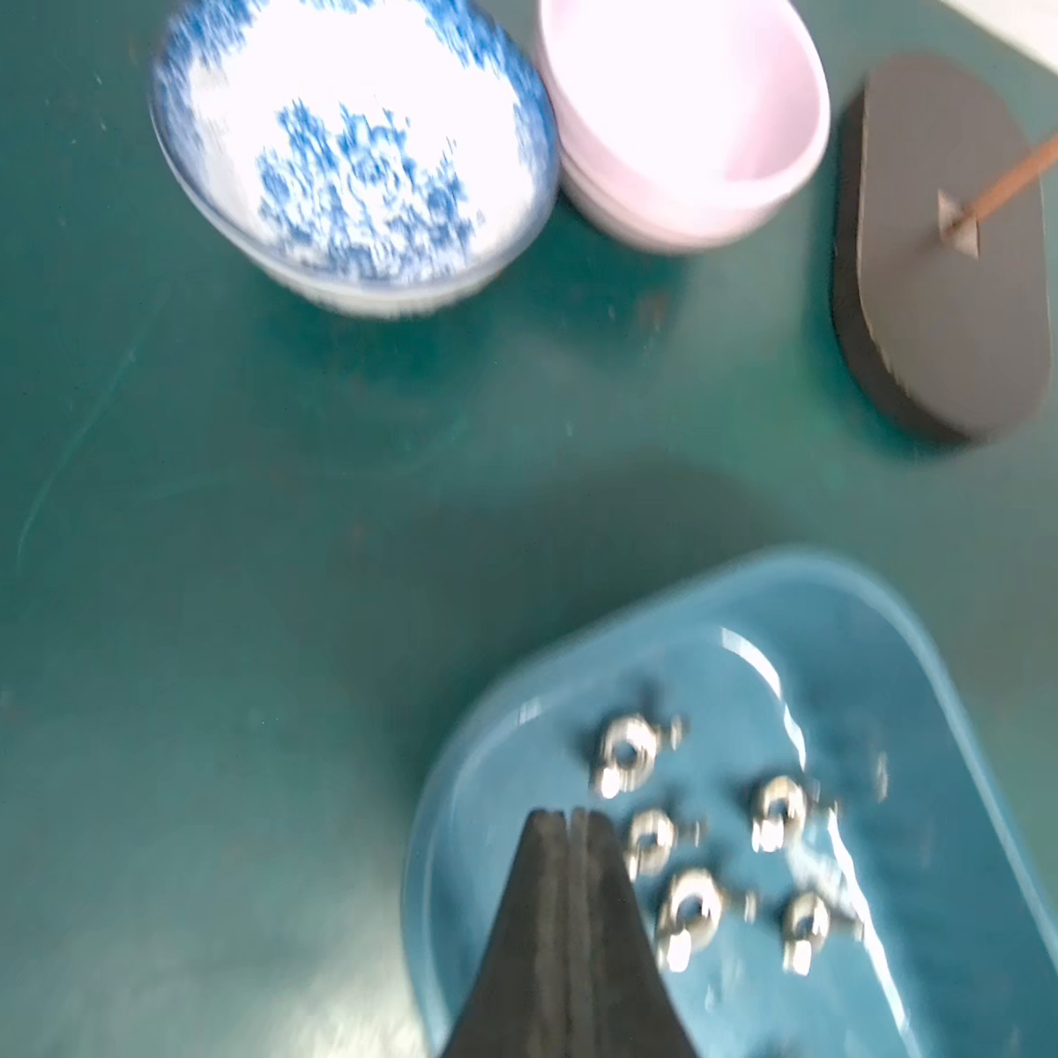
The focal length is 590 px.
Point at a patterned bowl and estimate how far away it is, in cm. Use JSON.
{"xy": [353, 122], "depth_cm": 21.5}
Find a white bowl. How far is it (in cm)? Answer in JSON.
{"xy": [689, 85], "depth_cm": 25.9}
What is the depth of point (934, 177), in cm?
30.7
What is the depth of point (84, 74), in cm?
21.0
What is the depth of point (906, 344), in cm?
27.2
